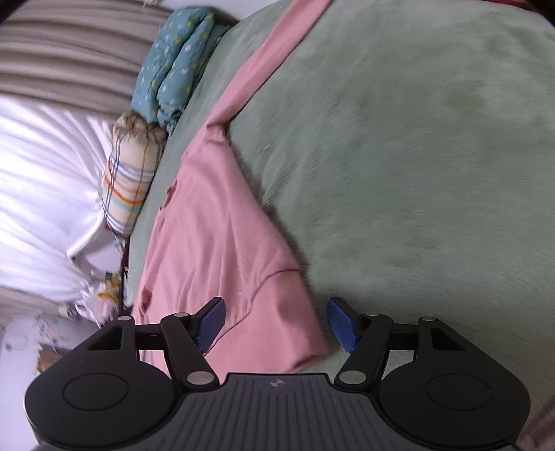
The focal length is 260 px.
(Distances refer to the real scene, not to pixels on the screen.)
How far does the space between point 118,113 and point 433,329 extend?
1.887 m

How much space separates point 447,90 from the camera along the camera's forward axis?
0.105 metres

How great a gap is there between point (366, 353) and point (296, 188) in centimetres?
15.4

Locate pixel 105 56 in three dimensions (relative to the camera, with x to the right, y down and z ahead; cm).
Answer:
(-111.6, -119.2, 104.9)

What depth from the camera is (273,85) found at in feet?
0.962

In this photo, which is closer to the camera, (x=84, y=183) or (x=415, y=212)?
(x=415, y=212)

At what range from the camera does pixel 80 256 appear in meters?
2.009

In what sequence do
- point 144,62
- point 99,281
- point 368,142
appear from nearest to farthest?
point 368,142 → point 144,62 → point 99,281

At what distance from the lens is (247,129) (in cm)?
32.0

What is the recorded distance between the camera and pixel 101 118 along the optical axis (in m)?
1.273

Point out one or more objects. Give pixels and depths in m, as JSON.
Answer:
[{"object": "green blanket", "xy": [416, 156], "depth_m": 0.120}]

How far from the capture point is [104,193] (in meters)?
1.340

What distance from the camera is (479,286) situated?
0.268ft

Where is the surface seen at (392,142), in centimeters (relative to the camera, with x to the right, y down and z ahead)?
(6.7, -5.9, 13.4)

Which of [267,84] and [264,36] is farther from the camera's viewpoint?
[264,36]

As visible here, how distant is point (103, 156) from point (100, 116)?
305mm

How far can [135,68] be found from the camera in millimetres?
1212

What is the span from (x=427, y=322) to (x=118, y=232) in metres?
1.701
